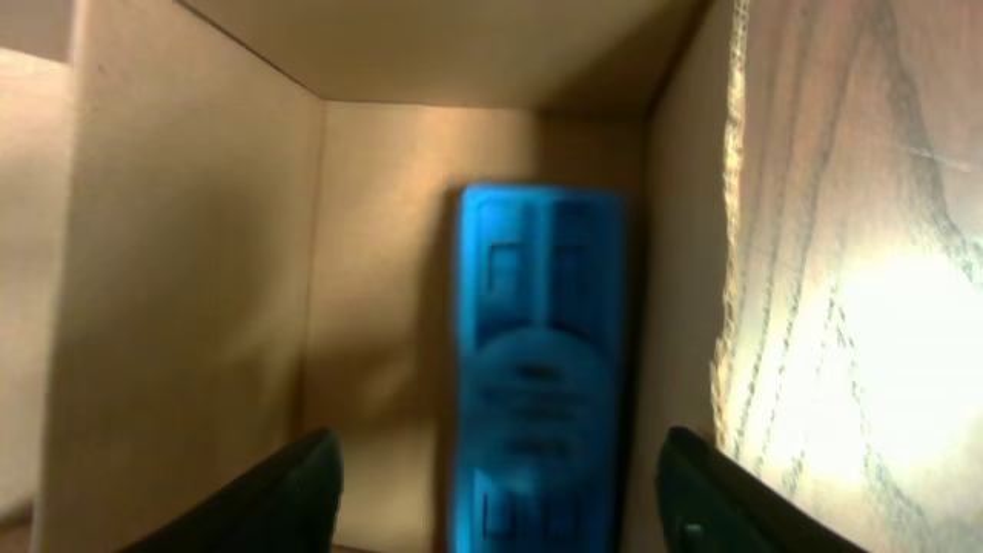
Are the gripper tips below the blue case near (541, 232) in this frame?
yes

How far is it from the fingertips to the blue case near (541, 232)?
7.9 cm

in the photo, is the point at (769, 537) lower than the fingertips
yes

